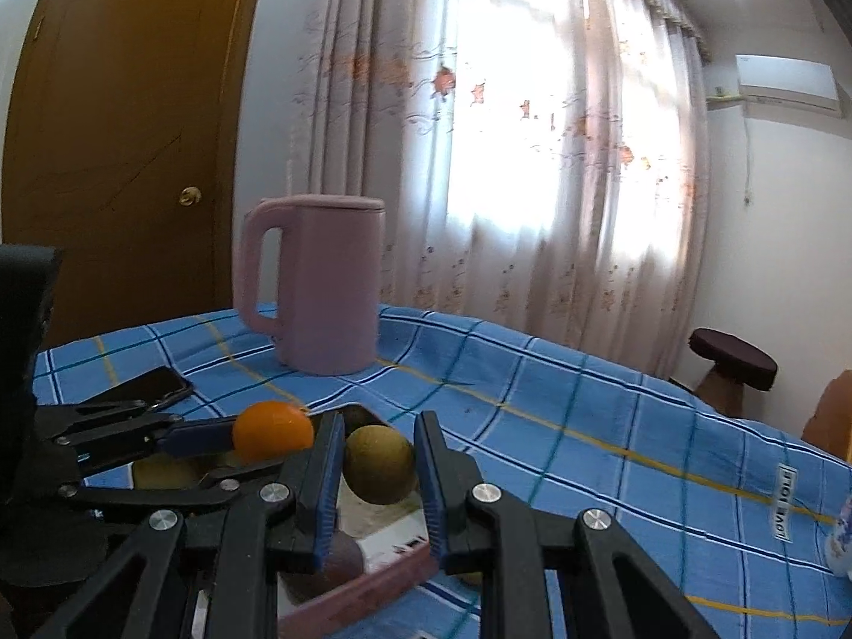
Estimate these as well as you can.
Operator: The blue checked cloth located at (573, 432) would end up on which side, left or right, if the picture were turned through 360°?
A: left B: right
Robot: B
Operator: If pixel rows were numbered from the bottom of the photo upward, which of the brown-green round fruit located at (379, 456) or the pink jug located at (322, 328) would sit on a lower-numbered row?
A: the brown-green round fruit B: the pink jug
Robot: A
